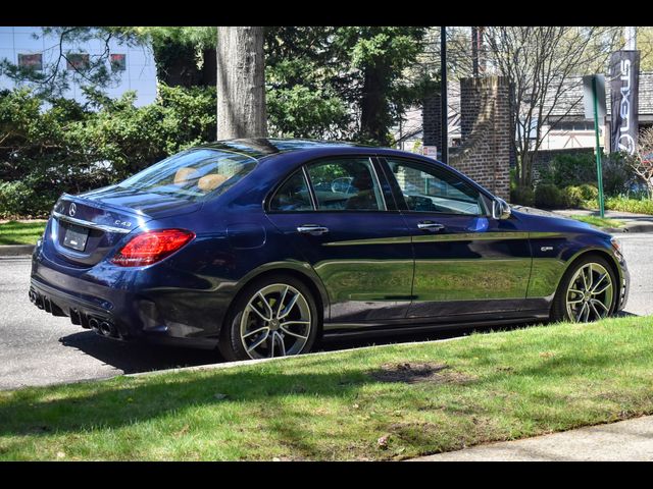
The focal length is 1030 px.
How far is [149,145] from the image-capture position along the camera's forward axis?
75.3 ft

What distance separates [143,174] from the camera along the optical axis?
8148 mm

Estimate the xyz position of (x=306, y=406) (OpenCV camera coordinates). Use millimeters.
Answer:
(-104, 850, 5371)

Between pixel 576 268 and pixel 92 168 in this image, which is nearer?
pixel 576 268

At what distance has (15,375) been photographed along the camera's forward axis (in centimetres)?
704

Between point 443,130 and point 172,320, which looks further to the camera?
point 443,130

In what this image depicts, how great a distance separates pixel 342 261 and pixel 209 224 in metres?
1.06

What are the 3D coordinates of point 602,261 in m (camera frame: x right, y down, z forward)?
(2.39, 0.15, 8.89)

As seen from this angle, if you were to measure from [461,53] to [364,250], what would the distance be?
102ft

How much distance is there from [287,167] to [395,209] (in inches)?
37.4

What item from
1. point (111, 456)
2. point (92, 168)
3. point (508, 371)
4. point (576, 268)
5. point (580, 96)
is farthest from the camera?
point (580, 96)

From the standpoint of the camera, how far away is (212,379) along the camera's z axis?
238 inches

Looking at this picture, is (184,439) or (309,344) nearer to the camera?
(184,439)

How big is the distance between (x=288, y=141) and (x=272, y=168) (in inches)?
33.1

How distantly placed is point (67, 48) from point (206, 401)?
21.9 meters

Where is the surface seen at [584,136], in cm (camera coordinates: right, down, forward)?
(1718, -725, 6856)

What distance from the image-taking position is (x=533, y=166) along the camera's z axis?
3284 centimetres

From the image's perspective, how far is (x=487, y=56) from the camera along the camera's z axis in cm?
3434

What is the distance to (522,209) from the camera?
878 centimetres

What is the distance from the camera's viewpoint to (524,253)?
838 centimetres

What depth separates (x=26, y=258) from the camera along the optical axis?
46.5 feet

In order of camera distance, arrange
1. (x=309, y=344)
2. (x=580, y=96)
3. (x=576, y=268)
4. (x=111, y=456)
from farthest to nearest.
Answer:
(x=580, y=96) → (x=576, y=268) → (x=309, y=344) → (x=111, y=456)

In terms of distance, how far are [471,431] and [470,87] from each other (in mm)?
23812
